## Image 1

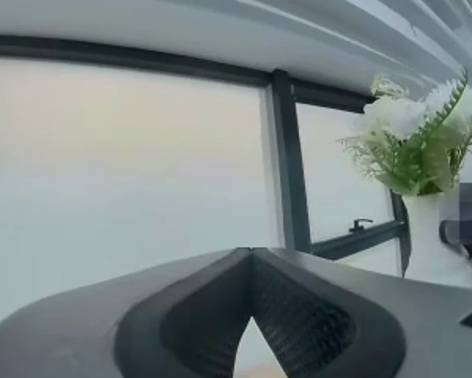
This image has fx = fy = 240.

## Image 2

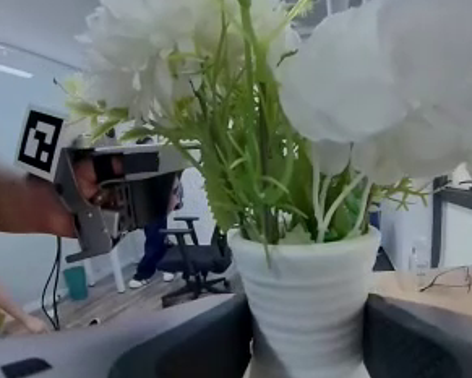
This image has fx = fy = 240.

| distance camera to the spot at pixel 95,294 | 2.391 m. |
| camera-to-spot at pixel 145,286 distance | 2.511 m. |
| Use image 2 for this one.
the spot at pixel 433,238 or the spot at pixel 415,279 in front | The spot at pixel 415,279. |
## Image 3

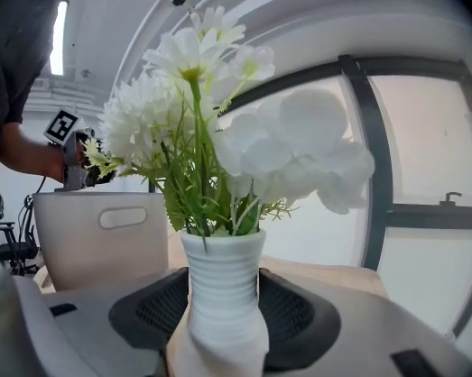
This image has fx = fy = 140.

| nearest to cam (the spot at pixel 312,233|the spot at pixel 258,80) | The spot at pixel 312,233. |
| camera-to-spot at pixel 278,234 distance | 0.803 m. |
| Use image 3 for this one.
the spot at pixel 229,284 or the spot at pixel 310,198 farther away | The spot at pixel 310,198. |
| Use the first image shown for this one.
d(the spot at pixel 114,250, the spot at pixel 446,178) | 0.890 m. |
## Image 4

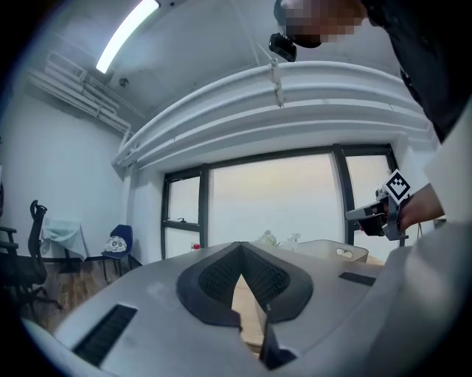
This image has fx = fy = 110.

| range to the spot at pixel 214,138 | 1.221 m. |
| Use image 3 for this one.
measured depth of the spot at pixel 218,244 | 0.066 m. |
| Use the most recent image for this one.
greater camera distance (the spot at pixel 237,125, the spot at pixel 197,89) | The spot at pixel 197,89. |
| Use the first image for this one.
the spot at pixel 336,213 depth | 1.201 m. |
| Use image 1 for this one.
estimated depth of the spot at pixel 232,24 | 0.701 m. |
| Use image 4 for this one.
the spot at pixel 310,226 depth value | 0.997 m. |
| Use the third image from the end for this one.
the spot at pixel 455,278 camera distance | 0.530 m. |
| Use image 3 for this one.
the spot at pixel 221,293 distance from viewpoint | 0.069 m. |
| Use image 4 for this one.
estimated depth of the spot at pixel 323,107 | 0.753 m. |
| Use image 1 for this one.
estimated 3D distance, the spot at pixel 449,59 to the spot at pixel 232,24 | 1.724 m. |
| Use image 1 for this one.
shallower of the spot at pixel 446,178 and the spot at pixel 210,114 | The spot at pixel 446,178. |
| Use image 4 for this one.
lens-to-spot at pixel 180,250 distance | 1.464 m. |
